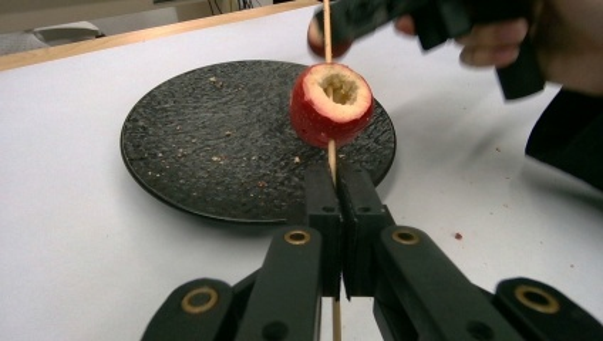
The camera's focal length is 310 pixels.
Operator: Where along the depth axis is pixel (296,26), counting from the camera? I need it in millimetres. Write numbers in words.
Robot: four hundred sixty-eight millimetres
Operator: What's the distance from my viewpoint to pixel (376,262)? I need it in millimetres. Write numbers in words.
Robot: seventy-one millimetres
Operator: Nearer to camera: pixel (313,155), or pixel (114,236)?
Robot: pixel (114,236)
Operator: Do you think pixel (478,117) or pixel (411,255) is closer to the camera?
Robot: pixel (411,255)
